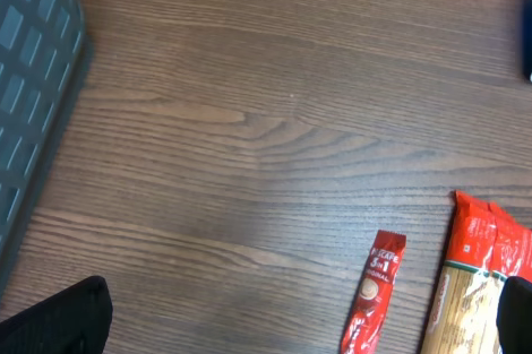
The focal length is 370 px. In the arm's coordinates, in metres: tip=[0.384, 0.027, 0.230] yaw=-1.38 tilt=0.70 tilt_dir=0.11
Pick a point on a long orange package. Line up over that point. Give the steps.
Long orange package: pixel (359, 343)
Where the gripper would land: (280, 270)
Offset right in the picture ≈ 0.067 m
Offset up in the picture ≈ -0.058 m
Picture right, in the arm's axes = (cos(yaw), sin(yaw)) = (cos(-1.38), sin(-1.38)) = (0.190, -0.982)
Picture up, in the arm's axes = (-sin(yaw), cos(yaw)) = (0.982, 0.190)
Move = offset right · picture right + offset up · picture up = 0.067 · (0.190, -0.982) + (-0.058) · (0.982, 0.190) = (-0.044, -0.077) m
New position = tip + move = (0.384, 0.027) + (-0.044, -0.077) = (0.340, -0.050) m
Distance to move = √((-0.044)² + (-0.077)²) = 0.089 m
Lined up already (within 0.02 m)? 0.089 ≥ 0.02, so no
